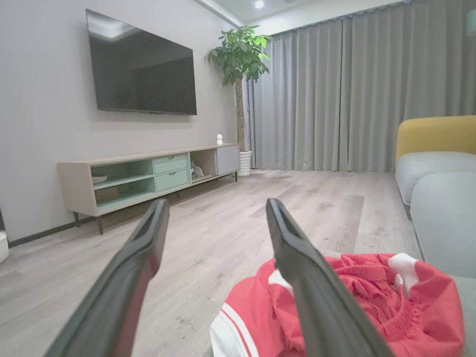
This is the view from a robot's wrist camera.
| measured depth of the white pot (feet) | 11.5 |
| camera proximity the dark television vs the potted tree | dark television |
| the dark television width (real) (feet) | 2.4 |
